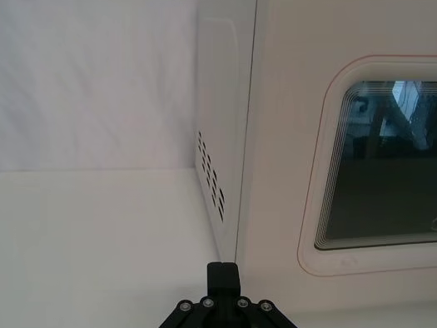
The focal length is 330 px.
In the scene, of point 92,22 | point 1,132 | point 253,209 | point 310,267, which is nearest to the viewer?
point 253,209

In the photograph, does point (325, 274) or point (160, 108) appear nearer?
point (325, 274)

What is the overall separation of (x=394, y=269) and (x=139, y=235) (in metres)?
0.255

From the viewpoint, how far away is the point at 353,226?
244 millimetres

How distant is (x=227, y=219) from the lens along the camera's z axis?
0.902 feet

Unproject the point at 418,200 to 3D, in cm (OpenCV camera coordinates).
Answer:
(14.5, 2.6, 24.6)

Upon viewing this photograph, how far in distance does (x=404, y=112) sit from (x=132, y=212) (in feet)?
1.062

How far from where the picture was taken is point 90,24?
0.426m

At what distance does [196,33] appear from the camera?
451 millimetres

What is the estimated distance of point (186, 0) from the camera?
0.430m

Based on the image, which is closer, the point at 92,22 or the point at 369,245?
the point at 369,245

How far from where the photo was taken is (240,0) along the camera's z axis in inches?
8.36

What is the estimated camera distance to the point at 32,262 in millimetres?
326

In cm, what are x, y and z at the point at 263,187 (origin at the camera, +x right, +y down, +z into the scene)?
(2.8, 1.5, 20.9)

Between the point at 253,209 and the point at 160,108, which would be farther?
the point at 160,108

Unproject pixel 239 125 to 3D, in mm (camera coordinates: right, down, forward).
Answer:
(14, -27, 226)

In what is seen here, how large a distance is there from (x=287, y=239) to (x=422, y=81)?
12.9 cm

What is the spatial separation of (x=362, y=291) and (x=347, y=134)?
136mm

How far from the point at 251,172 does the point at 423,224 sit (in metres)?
0.151

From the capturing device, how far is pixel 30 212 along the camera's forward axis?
40.3cm

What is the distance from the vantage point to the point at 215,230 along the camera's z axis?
1.129ft

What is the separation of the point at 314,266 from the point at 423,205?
9.2 centimetres

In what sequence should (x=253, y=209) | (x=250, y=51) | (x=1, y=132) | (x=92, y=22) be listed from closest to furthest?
1. (x=250, y=51)
2. (x=253, y=209)
3. (x=92, y=22)
4. (x=1, y=132)
